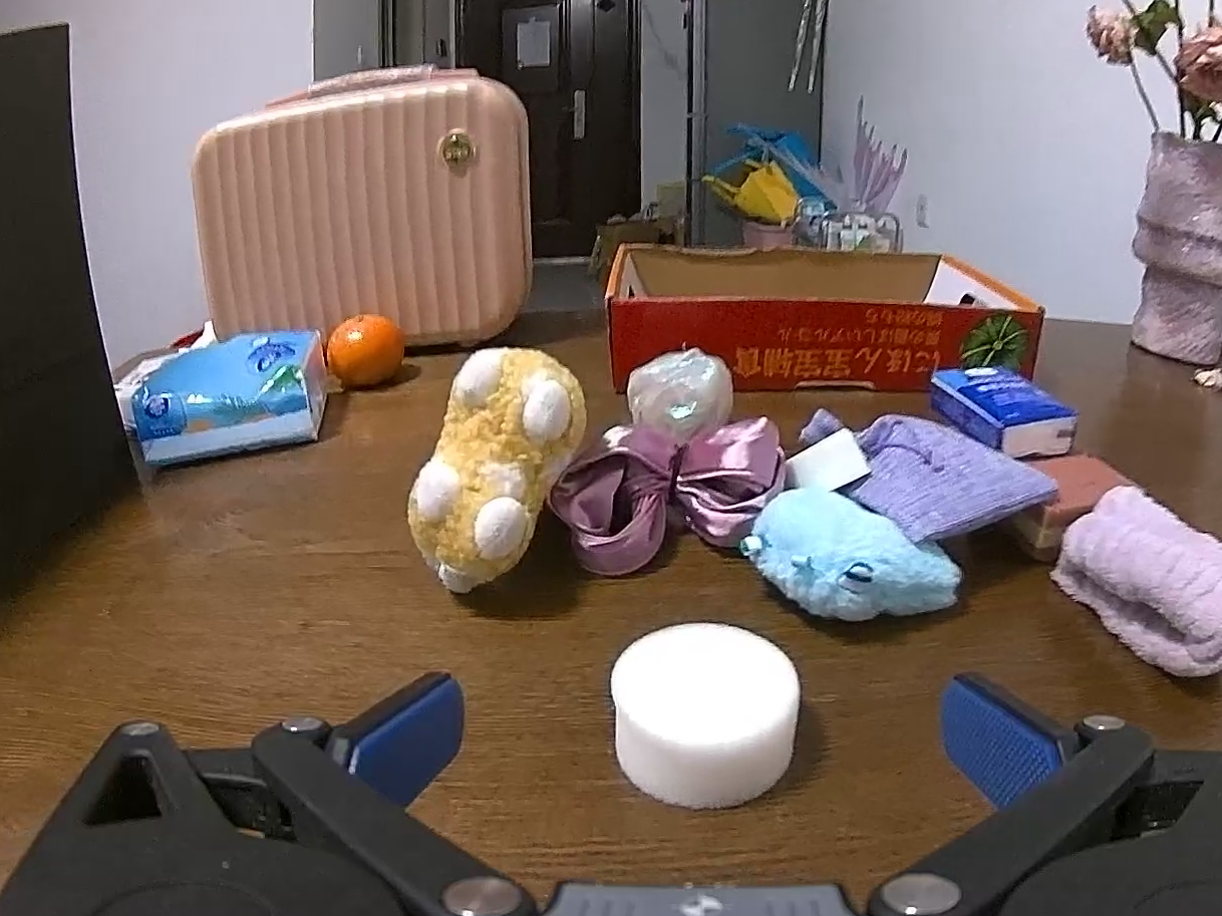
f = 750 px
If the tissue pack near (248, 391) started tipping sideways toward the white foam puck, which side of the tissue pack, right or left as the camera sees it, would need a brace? right
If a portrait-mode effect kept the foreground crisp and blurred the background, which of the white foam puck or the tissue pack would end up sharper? the white foam puck
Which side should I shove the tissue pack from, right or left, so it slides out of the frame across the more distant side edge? left
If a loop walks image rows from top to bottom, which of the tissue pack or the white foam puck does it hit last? the white foam puck
